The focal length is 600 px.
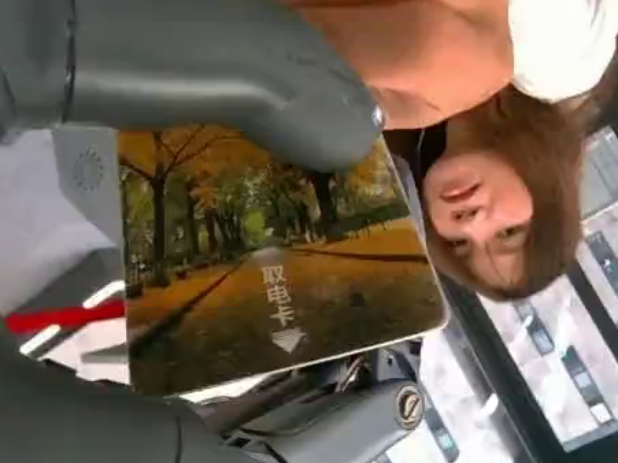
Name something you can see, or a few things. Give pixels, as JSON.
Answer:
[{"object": "card", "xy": [274, 278]}]

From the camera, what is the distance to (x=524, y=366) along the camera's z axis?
10.355 ft

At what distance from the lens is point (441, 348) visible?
3.425m

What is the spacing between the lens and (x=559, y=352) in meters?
3.074

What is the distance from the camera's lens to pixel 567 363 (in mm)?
3055

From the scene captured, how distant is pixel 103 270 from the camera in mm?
3037

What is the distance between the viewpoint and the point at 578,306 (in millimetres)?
3024

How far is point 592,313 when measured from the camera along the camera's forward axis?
2970mm

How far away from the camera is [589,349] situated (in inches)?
118.17
